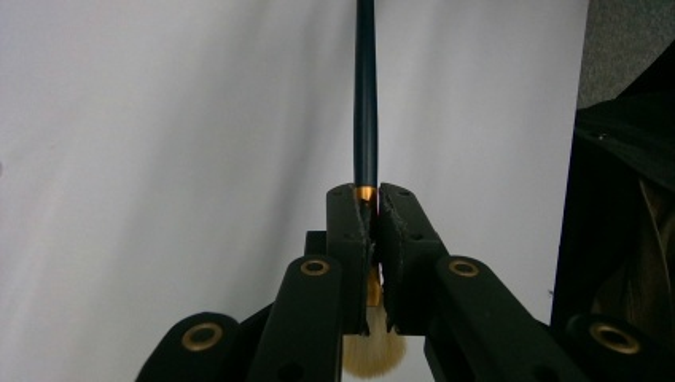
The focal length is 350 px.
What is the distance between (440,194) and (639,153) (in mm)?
237

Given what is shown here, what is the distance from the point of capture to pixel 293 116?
0.21 m

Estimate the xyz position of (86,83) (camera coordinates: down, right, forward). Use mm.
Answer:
(-67, -156, 214)

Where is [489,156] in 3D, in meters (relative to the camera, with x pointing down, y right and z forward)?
(-0.020, 0.089, 0.203)

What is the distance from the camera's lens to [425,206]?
196 millimetres

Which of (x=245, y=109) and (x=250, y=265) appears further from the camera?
(x=245, y=109)

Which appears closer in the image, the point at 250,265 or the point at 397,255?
the point at 397,255

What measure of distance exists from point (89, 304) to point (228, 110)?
13.1 cm

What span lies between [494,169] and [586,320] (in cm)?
15.5

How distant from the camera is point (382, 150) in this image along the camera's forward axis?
0.20m

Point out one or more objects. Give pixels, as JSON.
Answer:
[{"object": "brush", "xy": [365, 96]}]

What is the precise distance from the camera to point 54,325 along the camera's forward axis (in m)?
0.18

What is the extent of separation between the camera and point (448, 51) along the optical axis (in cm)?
21.8

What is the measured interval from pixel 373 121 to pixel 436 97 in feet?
0.44

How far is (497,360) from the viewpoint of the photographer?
4.7 cm

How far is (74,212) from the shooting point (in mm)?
195

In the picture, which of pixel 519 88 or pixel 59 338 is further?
pixel 519 88

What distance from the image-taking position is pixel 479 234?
0.19 m
